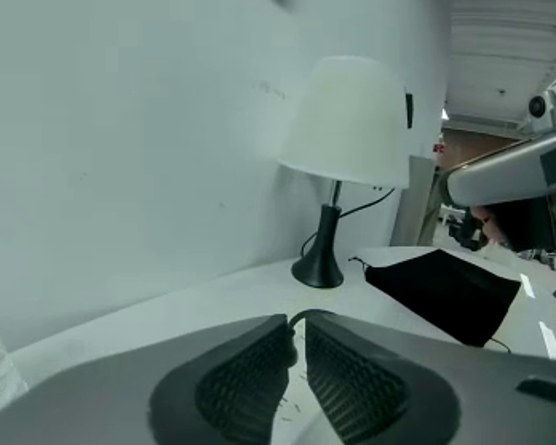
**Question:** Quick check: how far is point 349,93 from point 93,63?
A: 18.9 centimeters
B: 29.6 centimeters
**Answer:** B

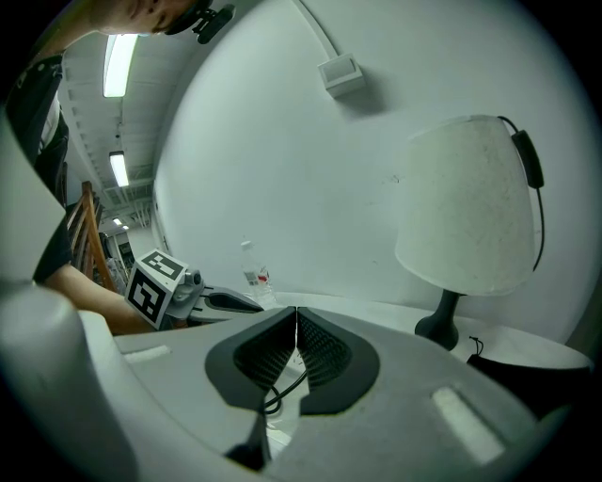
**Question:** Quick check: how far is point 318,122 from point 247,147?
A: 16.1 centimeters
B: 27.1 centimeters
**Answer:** B

